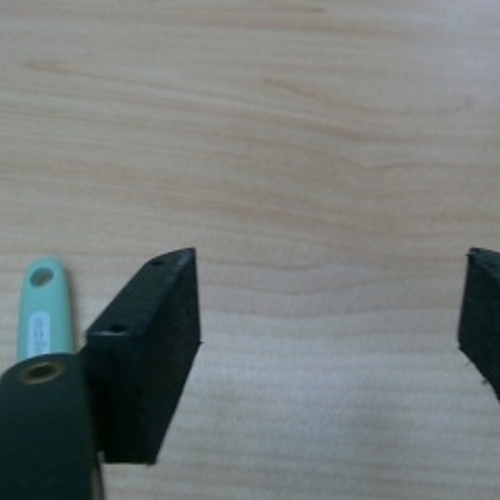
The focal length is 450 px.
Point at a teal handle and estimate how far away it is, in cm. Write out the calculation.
Position in the image: (46, 313)
Opposite edges: (19, 308), (71, 308)
Apparent size = 71 - 19 = 52 px
Real size ≈ 1.7 cm
Distance = focal length · real size / apparent size = 450 · 1.7 / 52 = 14.7 cm
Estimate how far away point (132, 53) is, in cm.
22.3
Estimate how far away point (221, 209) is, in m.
0.181
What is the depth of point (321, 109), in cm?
20.7
